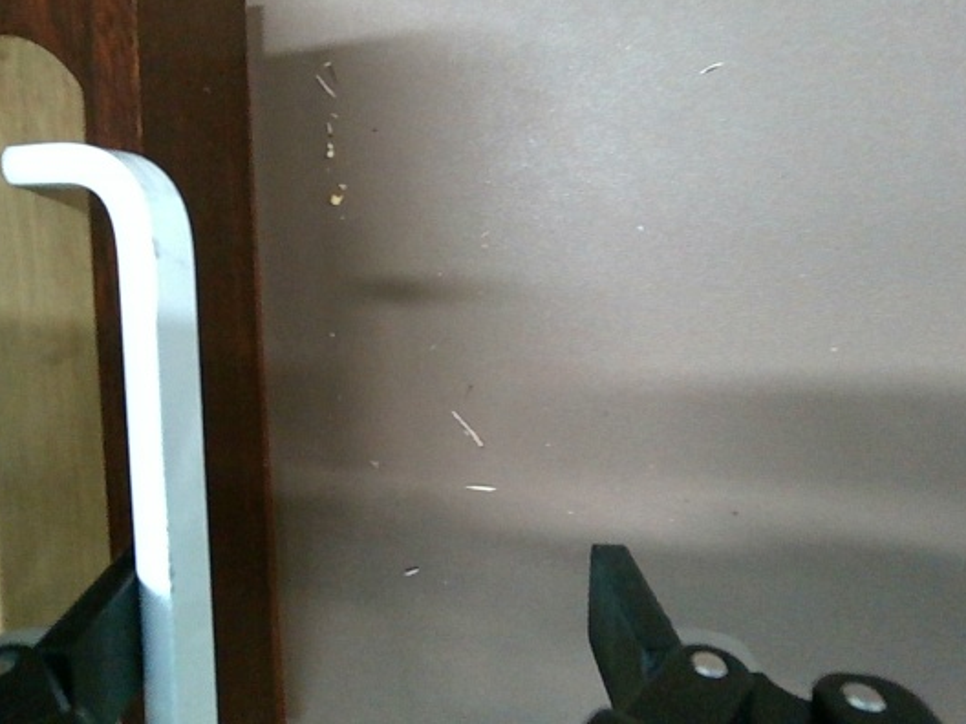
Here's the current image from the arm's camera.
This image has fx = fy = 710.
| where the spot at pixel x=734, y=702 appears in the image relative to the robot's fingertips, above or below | Below |
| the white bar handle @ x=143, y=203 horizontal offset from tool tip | 4.0 cm left |
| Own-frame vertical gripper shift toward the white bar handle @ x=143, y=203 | Up |
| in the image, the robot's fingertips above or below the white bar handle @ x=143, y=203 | Below |
